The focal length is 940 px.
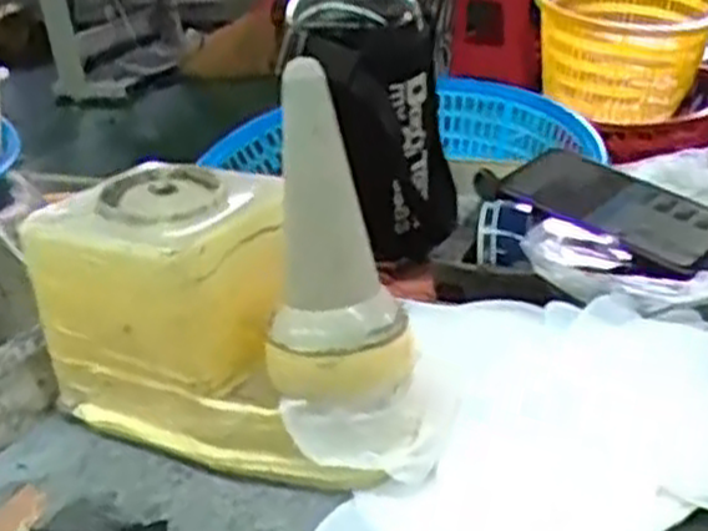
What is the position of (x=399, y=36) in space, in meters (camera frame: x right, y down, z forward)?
(0.031, -0.157, 0.649)

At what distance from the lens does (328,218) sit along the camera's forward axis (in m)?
0.45

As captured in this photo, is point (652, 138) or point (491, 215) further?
point (652, 138)

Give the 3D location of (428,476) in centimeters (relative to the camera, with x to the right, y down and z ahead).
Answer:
(3.6, 10.1, 45.2)

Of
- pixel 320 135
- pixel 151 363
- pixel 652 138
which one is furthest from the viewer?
pixel 652 138

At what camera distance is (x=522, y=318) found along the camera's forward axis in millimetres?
560

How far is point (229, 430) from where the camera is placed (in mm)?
467

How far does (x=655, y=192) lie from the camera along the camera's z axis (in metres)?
0.64

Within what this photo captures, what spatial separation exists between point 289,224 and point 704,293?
23.6 cm

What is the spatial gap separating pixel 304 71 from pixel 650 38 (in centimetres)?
178.3

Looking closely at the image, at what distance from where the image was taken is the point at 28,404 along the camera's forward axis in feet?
1.76

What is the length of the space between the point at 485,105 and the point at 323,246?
2.907 feet

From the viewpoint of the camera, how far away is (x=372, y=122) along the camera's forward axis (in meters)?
0.64

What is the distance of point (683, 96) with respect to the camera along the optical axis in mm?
2066

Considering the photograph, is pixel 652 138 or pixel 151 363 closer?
pixel 151 363

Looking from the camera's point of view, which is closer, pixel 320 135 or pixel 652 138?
pixel 320 135

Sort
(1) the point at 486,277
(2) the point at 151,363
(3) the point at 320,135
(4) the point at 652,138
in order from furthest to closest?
(4) the point at 652,138 > (1) the point at 486,277 > (2) the point at 151,363 > (3) the point at 320,135

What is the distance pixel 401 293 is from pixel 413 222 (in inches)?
3.14

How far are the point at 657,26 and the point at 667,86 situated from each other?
0.20 meters

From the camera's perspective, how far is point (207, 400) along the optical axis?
0.47 metres

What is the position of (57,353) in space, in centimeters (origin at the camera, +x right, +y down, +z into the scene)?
(-16.0, 4.8, 52.0)

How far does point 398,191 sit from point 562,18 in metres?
1.63

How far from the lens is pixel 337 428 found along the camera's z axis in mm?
446
